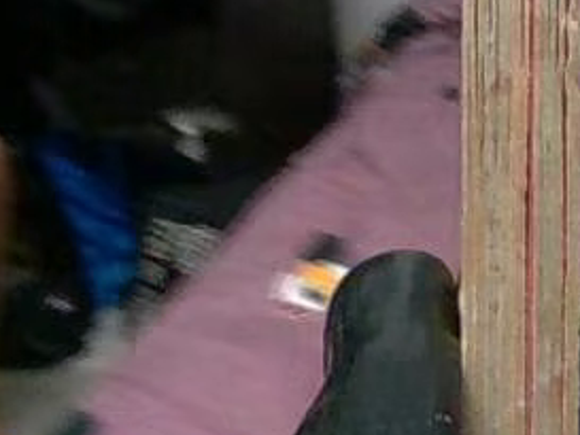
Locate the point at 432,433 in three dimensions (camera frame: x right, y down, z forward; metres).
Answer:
(0.011, 0.016, 0.063)

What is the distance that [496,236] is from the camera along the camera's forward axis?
0.232 feet

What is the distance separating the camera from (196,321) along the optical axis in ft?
2.705

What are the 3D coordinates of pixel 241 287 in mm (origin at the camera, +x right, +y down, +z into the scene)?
(-46, 69, 864)

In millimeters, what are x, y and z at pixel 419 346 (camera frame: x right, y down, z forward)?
(11, 11, 74)

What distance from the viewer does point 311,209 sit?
97.4cm

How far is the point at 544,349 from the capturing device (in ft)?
0.212

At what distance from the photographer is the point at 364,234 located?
905 millimetres

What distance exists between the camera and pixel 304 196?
3.305ft

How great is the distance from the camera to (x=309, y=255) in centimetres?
89.2

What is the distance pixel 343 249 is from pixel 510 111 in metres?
0.818

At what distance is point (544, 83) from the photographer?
0.233 feet

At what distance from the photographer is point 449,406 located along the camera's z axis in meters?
0.066
